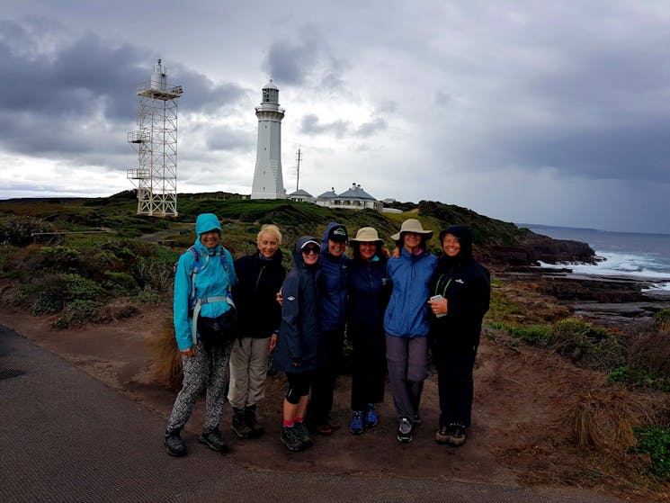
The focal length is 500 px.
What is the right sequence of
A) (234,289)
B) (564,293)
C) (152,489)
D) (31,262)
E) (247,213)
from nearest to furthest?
1. (152,489)
2. (234,289)
3. (31,262)
4. (564,293)
5. (247,213)

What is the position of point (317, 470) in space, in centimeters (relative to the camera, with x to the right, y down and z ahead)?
(-13, 159, 361)

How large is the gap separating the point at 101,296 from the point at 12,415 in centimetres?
461

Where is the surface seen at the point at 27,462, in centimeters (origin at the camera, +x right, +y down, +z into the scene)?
(-209, 144, 338)

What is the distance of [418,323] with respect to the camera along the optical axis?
13.5ft

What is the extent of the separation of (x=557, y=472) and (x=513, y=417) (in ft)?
3.59

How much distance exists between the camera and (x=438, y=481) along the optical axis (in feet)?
11.5

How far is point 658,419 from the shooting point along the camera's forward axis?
421 cm

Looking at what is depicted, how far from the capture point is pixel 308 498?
10.5ft

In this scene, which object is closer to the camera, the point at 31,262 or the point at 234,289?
the point at 234,289

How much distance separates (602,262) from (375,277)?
52.4m

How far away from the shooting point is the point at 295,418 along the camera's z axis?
4.02 metres

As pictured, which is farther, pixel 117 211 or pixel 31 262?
pixel 117 211

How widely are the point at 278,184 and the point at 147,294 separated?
134ft

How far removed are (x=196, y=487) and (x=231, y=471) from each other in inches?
11.3

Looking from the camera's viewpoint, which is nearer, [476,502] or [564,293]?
[476,502]

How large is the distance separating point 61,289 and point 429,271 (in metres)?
6.55

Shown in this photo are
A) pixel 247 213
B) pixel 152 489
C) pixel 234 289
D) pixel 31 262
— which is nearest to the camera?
pixel 152 489

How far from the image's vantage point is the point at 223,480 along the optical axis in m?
3.37

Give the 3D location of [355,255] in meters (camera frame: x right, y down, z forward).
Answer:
(0.18, 0.04, 4.29)

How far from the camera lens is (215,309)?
3.66 meters

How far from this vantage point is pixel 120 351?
619 centimetres

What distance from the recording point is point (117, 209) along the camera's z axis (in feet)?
138
